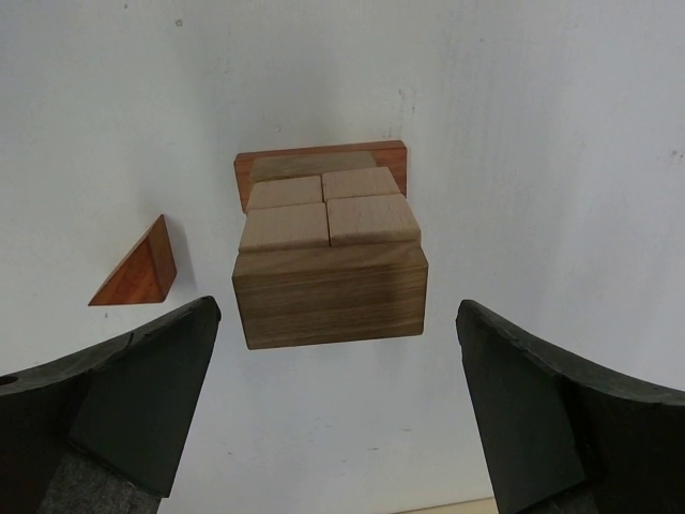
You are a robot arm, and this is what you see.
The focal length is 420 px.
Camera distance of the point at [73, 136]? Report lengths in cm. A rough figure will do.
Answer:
Its depth is about 21 cm.
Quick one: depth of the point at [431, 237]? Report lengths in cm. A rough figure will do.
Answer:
Somewhere near 26 cm.
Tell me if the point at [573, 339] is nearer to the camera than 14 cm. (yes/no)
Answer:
no
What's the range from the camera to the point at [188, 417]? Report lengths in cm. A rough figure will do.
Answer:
13 cm, roughly.
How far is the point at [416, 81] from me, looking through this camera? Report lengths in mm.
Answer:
I'd estimate 213 mm.
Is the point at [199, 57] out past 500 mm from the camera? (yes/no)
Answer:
no
